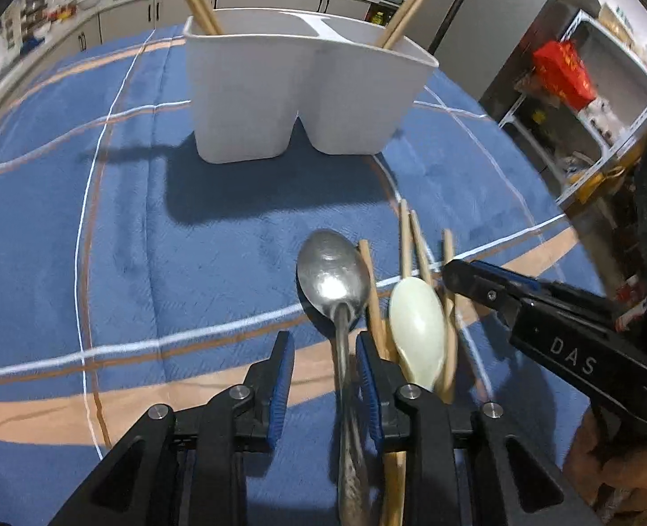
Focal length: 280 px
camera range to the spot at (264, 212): 16cm
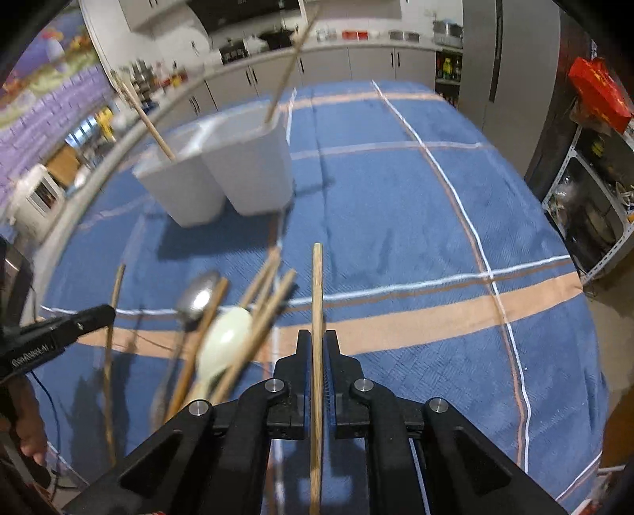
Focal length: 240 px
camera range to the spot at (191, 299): 20cm
